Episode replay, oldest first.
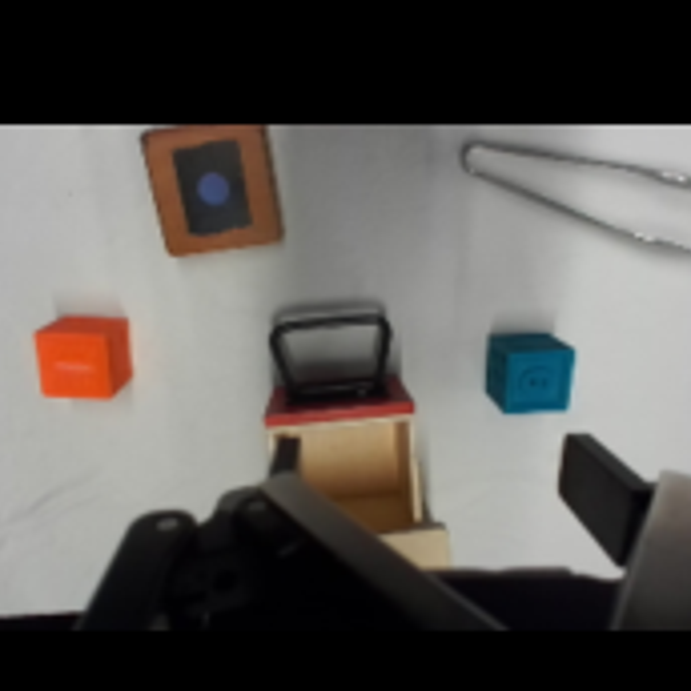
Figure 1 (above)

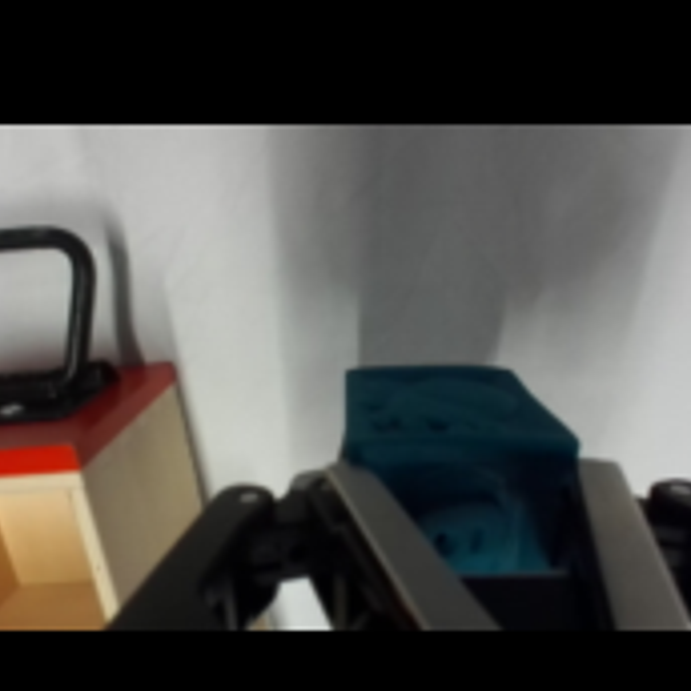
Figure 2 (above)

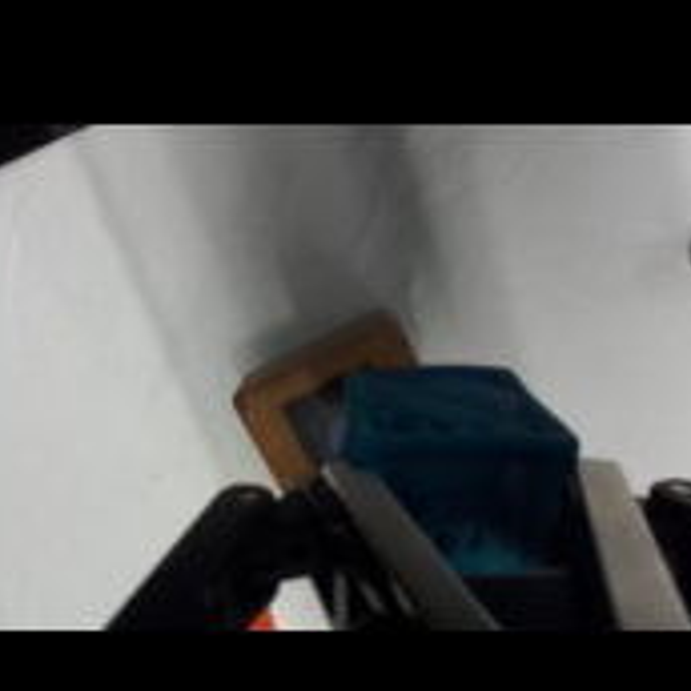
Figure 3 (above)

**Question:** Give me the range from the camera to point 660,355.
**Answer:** 26.3 cm

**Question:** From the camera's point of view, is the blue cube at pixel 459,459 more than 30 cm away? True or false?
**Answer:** false

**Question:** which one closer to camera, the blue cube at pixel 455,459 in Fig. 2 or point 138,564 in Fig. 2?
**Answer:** the blue cube at pixel 455,459 in Fig. 2

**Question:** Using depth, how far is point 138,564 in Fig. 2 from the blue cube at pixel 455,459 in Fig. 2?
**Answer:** 12.4 cm

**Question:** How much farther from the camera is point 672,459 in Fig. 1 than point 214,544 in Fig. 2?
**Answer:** 39.5 cm

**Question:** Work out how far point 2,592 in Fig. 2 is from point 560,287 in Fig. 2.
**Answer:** 30.1 cm

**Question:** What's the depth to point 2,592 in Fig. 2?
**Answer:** 23.4 cm

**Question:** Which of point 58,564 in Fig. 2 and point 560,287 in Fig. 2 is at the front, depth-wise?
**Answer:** point 560,287 in Fig. 2

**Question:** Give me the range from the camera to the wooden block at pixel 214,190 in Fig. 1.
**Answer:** 36.5 cm

